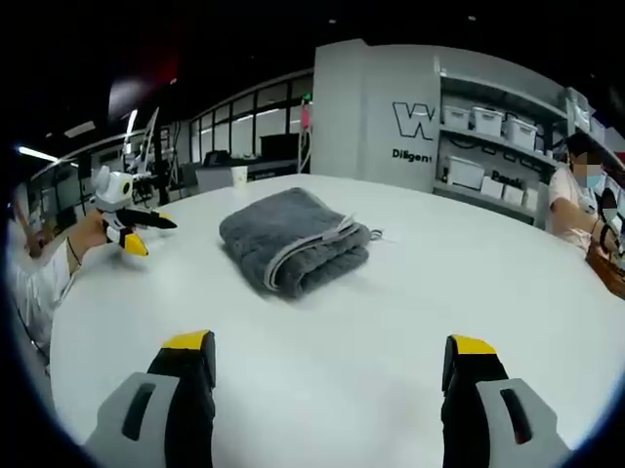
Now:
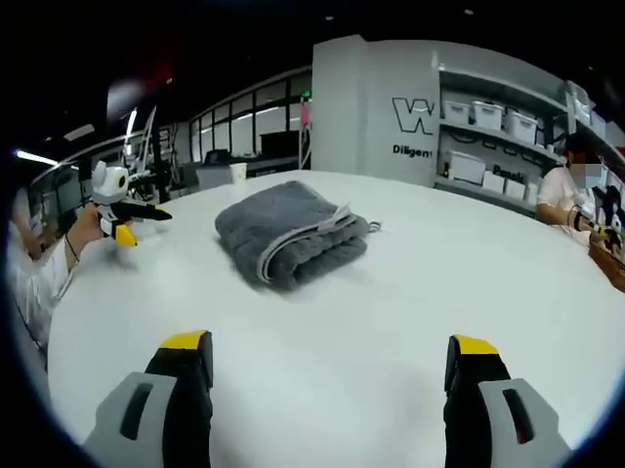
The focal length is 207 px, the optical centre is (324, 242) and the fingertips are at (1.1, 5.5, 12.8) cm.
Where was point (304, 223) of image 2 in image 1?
[309, 233]
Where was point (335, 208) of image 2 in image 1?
[340, 217]
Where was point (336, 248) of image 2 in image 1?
[340, 256]
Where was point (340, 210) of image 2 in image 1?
[346, 220]
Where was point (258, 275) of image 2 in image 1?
[265, 283]
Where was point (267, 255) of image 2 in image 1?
[274, 265]
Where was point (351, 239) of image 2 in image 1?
[354, 247]
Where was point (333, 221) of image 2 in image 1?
[337, 230]
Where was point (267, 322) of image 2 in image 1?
[274, 328]
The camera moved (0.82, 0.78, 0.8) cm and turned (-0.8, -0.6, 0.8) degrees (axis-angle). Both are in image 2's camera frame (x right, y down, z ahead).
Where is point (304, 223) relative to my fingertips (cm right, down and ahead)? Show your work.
In image 1: (309, 233)
Lens distortion: small
With the camera's turn undone = (309, 233) rotated by (0.8, 0.6, -0.8) degrees = (311, 230)
Disparity in x = 311 − 304 = 7 px, too small to triangulate
Estimated depth ≈ 24.0 cm
Right of the camera = (x − centre x) × depth ÷ focal length = (304 − 324) × 24.0 ÷ 207 = -2.3 cm
Down from the camera = (y − centre y) × depth ÷ focal length = (223 − 242) × 24.0 ÷ 207 = -2.2 cm
From the fingertips = (right, down, depth) − fingertips = (-2.3, -2.2, 24.0) − (1.1, 5.5, 12.8) = (-3.4, -7.7, 11.2) cm
Between the fingers? no
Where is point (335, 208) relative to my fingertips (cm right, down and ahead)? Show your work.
In image 1: (340, 217)
Lens distortion: small
With the camera's turn undone = (340, 217) rotated by (0.8, 0.6, -0.8) degrees = (342, 214)
Disparity in x = 342 − 335 = 7 px, too small to triangulate
Estimated depth ≈ 31.3 cm
Right of the camera ≈ 1.7 cm
Down from the camera ≈ -5.3 cm
From the fingertips = (right, down, depth) − fingertips = (1.7, -5.3, 31.3) − (1.1, 5.5, 12.8) = (0.6, -10.8, 18.5) cm
Between the fingers? no
